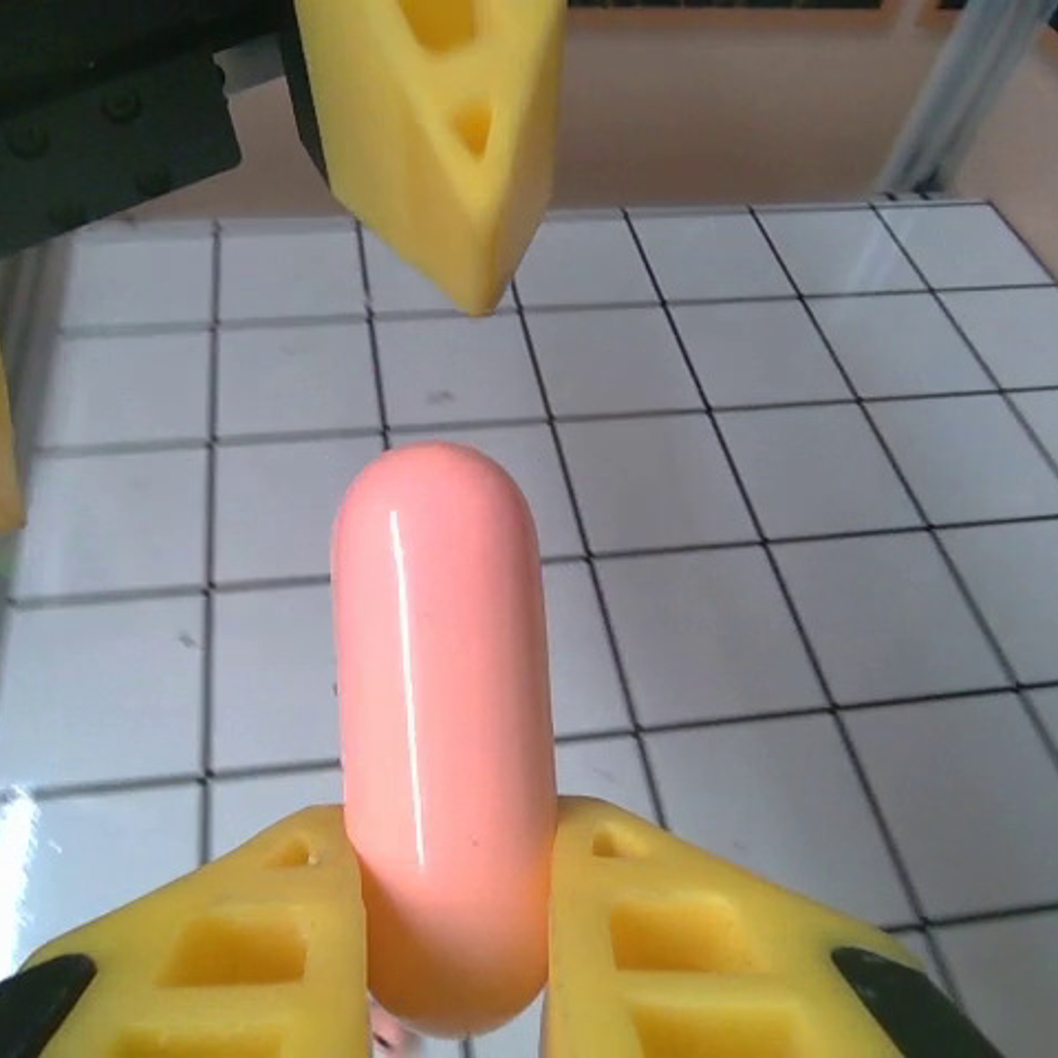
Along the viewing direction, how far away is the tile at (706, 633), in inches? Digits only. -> 17.5
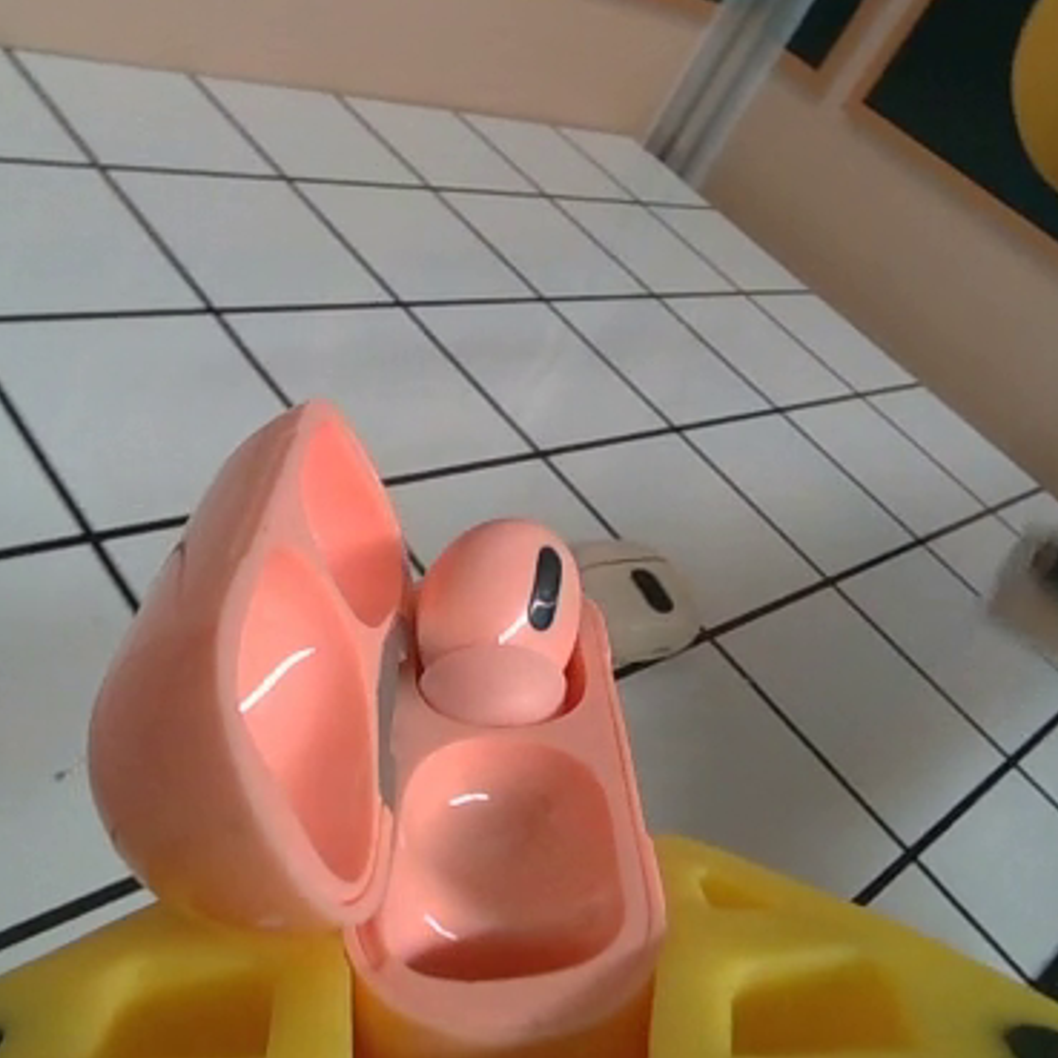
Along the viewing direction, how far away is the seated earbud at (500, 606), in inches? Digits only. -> 3.8
